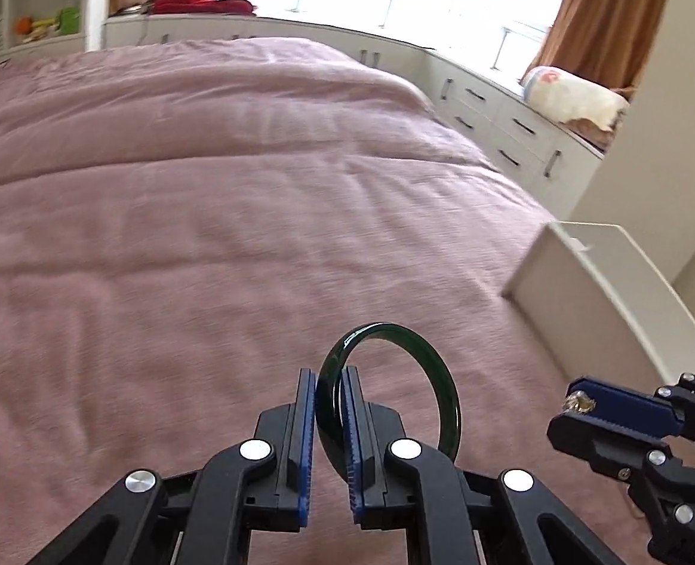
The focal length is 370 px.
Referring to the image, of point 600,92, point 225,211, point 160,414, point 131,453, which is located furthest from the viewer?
point 600,92

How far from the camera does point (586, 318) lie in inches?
10.96

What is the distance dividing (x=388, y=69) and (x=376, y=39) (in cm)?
20.8

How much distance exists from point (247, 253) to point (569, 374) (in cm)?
32.7

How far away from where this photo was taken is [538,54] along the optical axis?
1606mm

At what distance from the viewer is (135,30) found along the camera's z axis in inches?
46.66

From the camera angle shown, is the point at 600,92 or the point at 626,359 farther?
the point at 600,92

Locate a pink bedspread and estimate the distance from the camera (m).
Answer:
(138, 235), 0.306 m

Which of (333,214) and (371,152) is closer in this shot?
(333,214)

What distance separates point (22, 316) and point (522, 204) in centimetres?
67.3

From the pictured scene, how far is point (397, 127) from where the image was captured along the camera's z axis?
62.2 cm

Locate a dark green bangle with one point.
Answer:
(392,390)

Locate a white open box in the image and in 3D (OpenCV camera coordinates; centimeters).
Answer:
[610,295], at (21.8, 0.9, 24.6)

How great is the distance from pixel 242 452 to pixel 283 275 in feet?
0.796

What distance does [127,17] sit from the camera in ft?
3.712

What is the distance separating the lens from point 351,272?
0.334 meters

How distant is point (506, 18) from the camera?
6.054 ft

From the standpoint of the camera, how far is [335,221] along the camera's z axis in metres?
0.388

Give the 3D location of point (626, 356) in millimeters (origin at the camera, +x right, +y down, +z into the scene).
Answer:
(234, 60, 237)

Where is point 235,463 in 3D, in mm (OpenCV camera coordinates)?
(-25, 40, 72)
